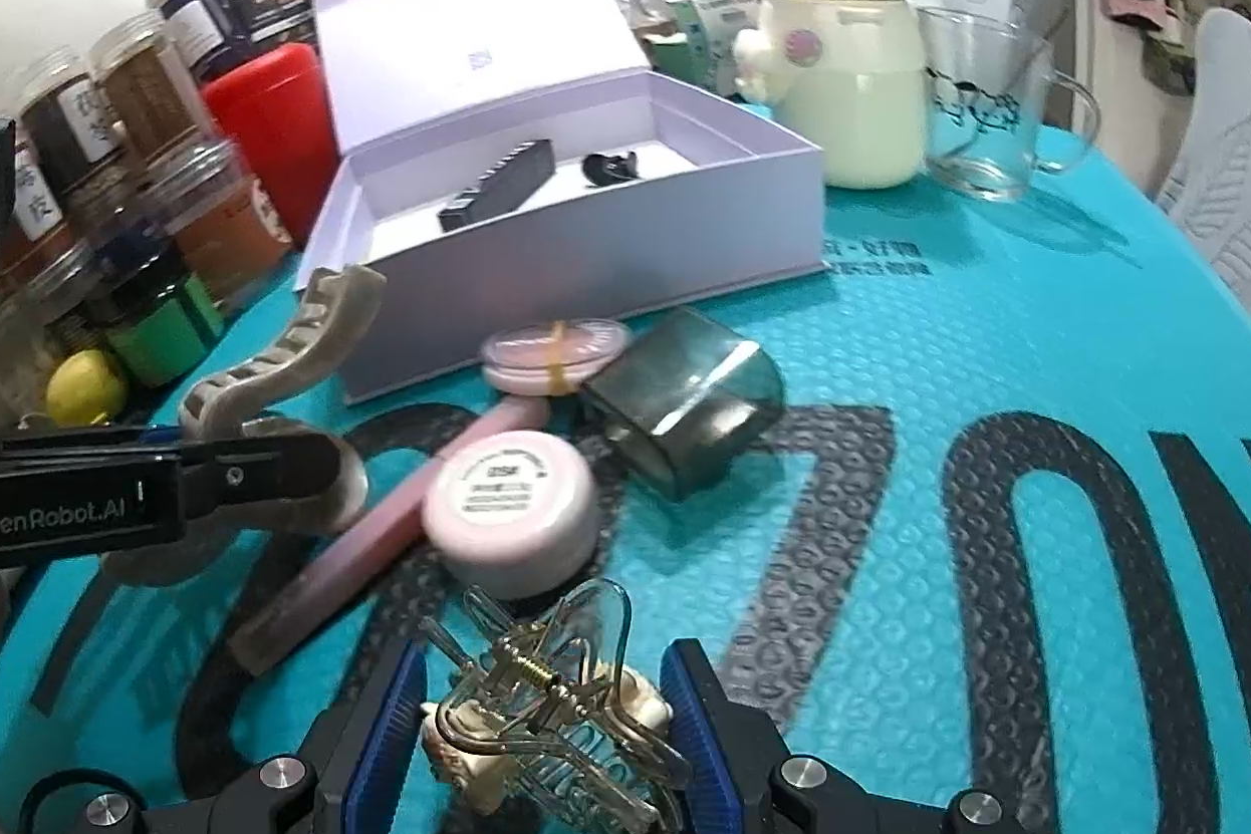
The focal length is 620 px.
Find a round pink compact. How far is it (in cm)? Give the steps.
Pixel: (508, 512)
Edge pixels: (432, 542), (596, 487)
Size in the image = √((596 - 432)² + (542 - 487)²) = 173 px
Physical size ≈ 4.7 cm
Depth = focal length · physical size / size in the image = 620 · 4.7 / 173 = 16.8 cm
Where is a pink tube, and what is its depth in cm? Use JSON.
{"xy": [392, 525], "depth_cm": 18.5}
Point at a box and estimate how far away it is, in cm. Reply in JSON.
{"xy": [475, 31], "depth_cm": 35.9}
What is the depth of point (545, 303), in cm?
23.7
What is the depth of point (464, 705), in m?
0.10
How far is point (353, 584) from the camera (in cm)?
18.1
